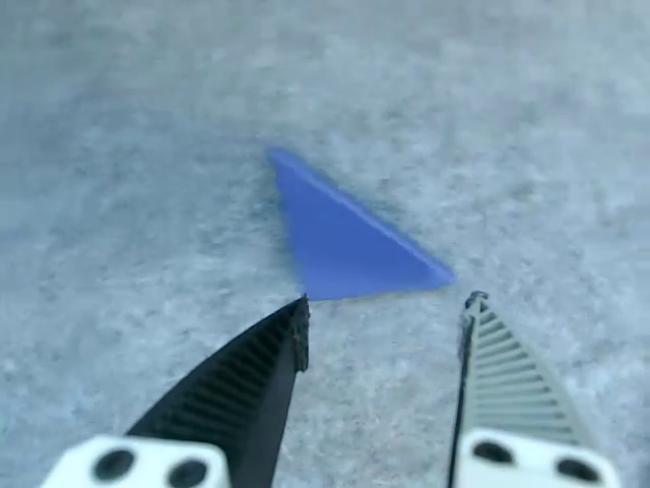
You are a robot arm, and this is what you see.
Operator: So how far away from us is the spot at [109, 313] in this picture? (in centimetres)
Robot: 15.0 cm
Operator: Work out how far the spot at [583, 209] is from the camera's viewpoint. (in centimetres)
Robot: 13.1 cm
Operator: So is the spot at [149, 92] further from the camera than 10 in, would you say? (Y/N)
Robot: N
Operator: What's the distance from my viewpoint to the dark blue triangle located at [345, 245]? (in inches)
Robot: 5.4 in
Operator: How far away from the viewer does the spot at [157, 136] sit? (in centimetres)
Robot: 12.8 cm
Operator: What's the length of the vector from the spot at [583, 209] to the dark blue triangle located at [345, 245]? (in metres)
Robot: 0.068 m
